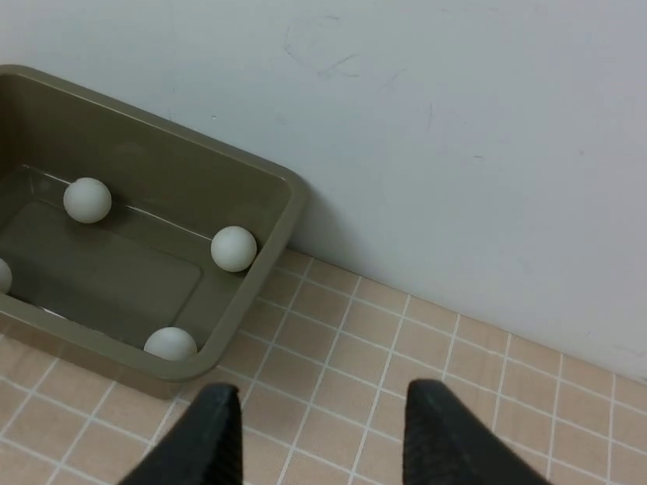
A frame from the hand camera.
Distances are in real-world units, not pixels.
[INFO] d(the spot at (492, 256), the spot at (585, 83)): 17.7cm
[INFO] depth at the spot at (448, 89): 51.3cm
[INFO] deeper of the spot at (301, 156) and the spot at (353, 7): the spot at (301, 156)
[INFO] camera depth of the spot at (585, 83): 47.9cm
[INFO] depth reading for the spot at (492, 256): 60.7cm
